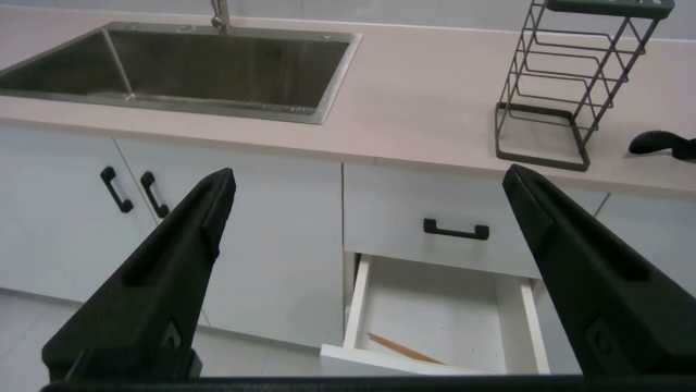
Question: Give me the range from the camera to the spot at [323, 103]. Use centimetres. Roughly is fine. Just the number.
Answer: 59

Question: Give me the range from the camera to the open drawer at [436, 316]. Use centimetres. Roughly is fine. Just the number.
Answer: 75

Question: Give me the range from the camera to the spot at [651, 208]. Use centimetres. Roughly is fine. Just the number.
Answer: 48

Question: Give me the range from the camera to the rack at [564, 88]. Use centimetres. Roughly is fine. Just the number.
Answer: 66

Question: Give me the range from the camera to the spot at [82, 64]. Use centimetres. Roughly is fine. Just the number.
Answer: 86

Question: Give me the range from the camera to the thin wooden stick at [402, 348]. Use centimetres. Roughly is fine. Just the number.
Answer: 70

